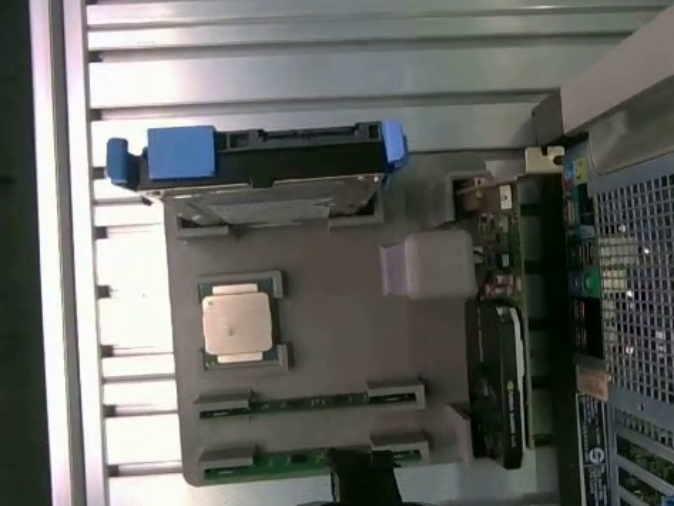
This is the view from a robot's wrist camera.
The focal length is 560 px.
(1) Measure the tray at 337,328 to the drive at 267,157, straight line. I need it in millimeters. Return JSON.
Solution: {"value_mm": 172}
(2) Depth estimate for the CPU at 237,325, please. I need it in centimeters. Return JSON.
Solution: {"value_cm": 35.6}
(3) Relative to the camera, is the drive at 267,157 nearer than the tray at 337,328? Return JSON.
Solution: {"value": true}
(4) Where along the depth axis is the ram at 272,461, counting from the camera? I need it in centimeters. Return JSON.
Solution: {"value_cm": 35.6}
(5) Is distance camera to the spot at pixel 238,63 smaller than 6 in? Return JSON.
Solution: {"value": false}
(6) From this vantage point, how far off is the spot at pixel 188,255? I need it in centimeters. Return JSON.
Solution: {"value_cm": 37.1}
